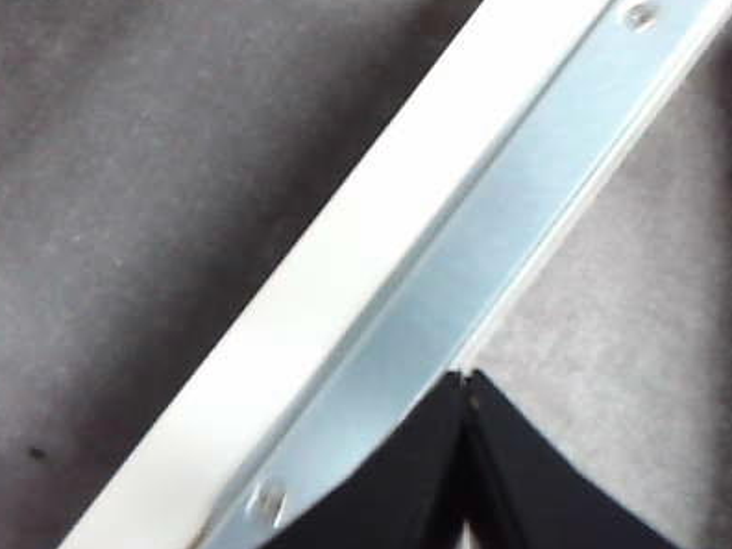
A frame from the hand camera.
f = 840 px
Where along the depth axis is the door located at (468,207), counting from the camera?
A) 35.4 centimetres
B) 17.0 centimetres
B)
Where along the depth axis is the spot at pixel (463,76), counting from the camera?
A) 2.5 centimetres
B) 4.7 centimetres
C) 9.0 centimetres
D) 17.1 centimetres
D)
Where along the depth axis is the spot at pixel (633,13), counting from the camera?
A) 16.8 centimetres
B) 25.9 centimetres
A)
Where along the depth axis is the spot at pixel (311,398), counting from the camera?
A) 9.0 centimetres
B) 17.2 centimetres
B)
